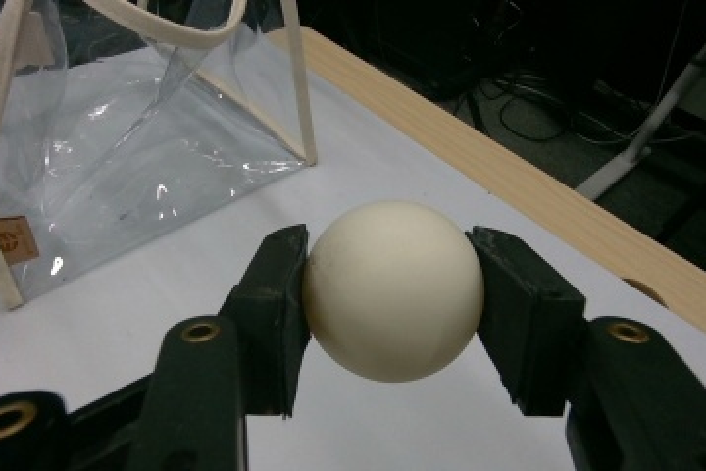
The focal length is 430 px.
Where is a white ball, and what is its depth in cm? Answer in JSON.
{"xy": [393, 287], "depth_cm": 8.1}
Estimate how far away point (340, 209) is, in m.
0.354
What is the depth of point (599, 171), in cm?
141.2
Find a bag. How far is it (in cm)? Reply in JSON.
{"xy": [99, 150], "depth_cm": 37.5}
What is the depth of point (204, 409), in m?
0.054
